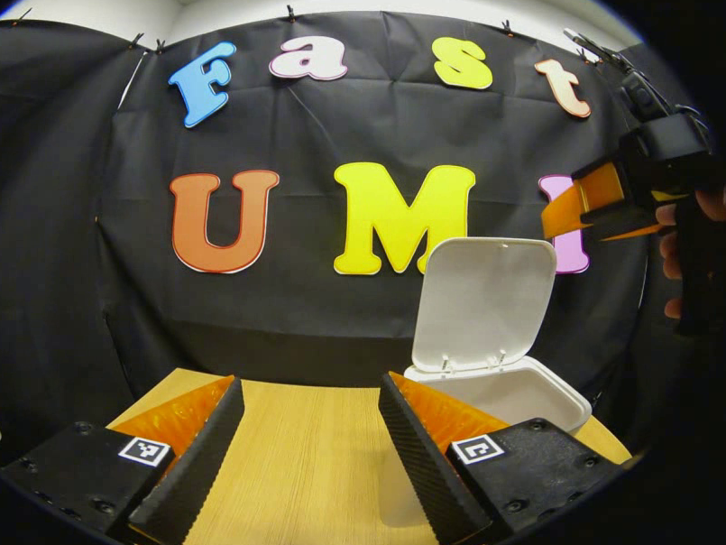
Please report the distance between the lens and point (333, 109). Measure in cm. Roughly is fine. Just the number. 59
What's the straight distance from the bin @ (527, 391) over to point (470, 278)? Measure in cm. Roughly is fine. Just the number. 23
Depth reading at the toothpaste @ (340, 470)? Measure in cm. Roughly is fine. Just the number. not in the image
Camera distance of point (464, 226)? Measure in cm. Roughly is fine. Just the number. 64
Find a wooden tabletop. Give the pixel, then the depth in cm. (302, 472), 39 centimeters
